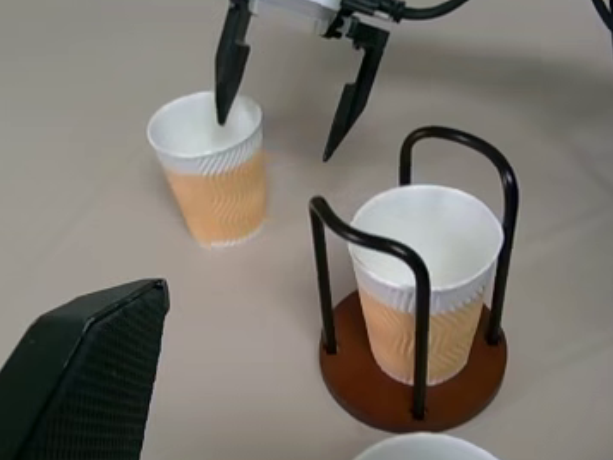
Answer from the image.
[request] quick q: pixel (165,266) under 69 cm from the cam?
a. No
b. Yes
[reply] b
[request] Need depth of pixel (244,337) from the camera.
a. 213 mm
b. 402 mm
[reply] b
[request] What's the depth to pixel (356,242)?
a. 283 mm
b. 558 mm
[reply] a
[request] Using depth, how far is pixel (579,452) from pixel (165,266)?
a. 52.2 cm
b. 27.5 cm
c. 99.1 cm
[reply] b
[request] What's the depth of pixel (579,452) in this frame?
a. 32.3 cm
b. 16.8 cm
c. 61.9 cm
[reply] a
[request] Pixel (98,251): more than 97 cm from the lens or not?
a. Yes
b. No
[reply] b
